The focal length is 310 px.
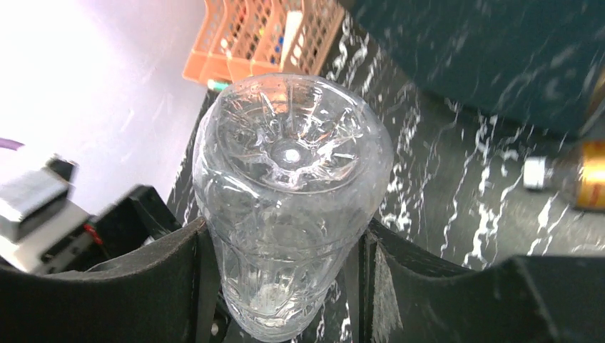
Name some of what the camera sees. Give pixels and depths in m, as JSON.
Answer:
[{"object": "orange bottle", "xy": [581, 176], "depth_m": 0.281}]

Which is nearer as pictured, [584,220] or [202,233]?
[202,233]

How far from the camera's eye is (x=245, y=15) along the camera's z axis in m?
0.674

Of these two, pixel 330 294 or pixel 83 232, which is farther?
pixel 330 294

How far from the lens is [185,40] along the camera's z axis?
772mm

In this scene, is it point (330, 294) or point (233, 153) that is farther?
point (330, 294)

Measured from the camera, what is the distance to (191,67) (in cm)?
72.3

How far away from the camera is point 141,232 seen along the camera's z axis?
28.9 centimetres

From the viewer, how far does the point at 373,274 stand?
0.087 m

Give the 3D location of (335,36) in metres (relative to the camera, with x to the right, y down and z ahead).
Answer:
(0.062, -0.262, 0.584)

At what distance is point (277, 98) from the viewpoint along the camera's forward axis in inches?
4.71

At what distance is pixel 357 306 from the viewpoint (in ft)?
0.357

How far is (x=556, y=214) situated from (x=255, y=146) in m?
0.373

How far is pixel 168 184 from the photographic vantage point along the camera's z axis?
843 millimetres

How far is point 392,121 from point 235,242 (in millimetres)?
419

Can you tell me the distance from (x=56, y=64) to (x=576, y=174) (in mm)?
848

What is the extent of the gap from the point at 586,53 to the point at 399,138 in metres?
0.277

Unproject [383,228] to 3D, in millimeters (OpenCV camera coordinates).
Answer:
(28, 19, 107)
